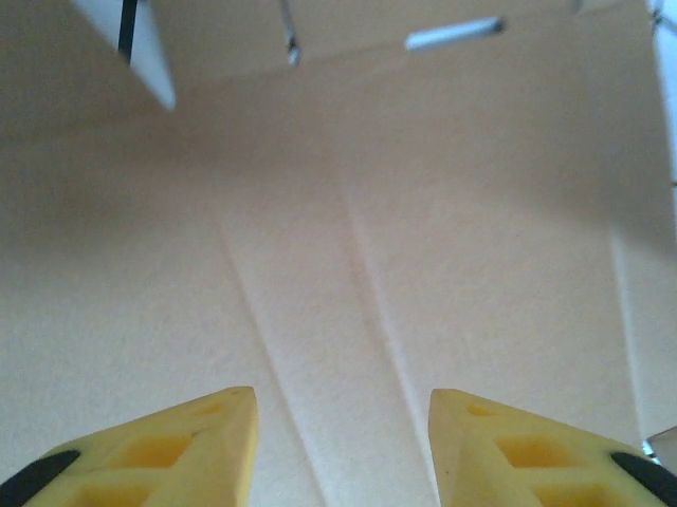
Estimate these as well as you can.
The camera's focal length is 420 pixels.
The forward distance from the fingertips along the gripper's pointing direction to the paper box at (318, 243) is 84 millimetres.
Lining up the fingers on the paper box at (318, 243) means moving them 9 millimetres left and 2 millimetres up.
